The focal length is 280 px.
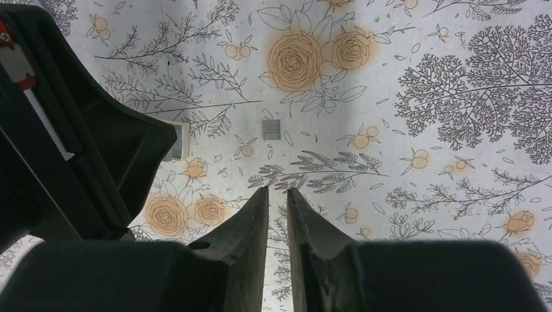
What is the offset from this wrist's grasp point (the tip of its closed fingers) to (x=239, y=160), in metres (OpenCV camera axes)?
(-0.031, -0.017, 0.082)

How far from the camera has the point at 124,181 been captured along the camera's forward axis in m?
0.152

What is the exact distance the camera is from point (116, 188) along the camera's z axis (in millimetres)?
128

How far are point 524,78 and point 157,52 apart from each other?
26.8 cm

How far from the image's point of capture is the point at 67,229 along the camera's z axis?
0.349 ft

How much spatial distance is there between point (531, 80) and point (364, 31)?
0.120 metres

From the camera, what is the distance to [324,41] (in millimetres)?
202

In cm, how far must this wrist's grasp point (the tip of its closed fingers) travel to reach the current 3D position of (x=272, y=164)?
8.1

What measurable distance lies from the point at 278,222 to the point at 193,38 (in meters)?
0.162

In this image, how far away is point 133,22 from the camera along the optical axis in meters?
0.214

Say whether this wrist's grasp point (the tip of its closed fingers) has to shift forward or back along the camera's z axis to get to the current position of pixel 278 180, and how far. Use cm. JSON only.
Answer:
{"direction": "forward", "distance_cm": 8.2}

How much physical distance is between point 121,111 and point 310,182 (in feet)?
0.474

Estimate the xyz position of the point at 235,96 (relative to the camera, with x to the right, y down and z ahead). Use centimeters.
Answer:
(-3.4, -4.9, 21.9)

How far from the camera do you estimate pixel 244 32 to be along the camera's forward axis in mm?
207

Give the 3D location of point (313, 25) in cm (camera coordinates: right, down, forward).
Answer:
(2.5, -9.6, 20.0)

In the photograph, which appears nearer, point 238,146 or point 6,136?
point 6,136

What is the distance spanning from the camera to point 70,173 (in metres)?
0.099

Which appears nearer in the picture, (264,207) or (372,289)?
(372,289)

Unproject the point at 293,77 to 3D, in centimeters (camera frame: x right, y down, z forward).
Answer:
(1.1, -6.2, 21.1)

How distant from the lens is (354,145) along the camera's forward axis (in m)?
0.218

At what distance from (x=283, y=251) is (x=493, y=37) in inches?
8.85

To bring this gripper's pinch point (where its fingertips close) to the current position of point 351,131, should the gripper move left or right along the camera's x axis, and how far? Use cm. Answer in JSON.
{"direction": "right", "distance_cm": 5.6}

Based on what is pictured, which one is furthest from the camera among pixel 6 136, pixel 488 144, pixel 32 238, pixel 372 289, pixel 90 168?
pixel 32 238

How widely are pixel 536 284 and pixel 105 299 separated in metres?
0.315

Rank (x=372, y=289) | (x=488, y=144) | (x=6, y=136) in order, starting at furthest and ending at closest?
(x=488, y=144) > (x=6, y=136) > (x=372, y=289)

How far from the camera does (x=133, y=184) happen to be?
0.517 feet

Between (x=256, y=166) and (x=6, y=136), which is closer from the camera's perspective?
(x=6, y=136)
